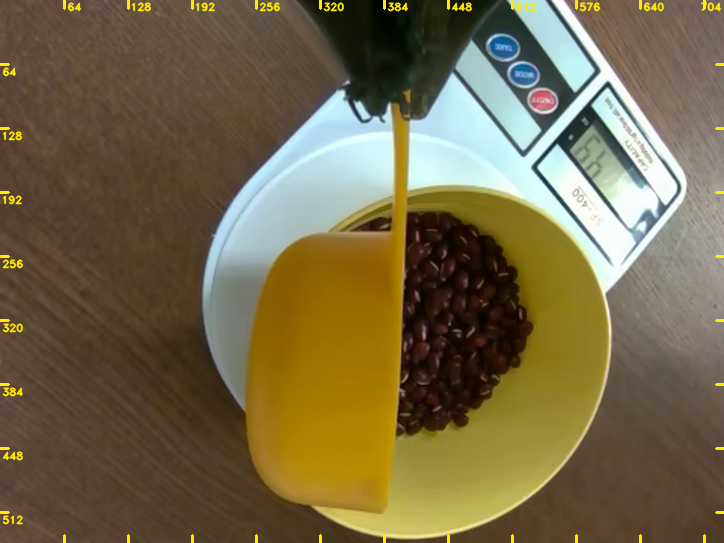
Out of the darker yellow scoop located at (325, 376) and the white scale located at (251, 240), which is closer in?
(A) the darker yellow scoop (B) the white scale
A
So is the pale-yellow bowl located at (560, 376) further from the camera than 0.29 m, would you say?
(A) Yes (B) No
B
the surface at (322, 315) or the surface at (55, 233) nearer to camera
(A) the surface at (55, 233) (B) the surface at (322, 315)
B
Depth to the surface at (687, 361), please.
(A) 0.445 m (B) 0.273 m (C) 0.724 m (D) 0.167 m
B
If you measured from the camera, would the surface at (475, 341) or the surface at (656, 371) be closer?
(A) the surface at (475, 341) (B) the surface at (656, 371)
A
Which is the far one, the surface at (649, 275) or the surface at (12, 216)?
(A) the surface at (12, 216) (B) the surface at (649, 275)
B
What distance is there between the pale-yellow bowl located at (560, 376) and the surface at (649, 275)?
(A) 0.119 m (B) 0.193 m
A
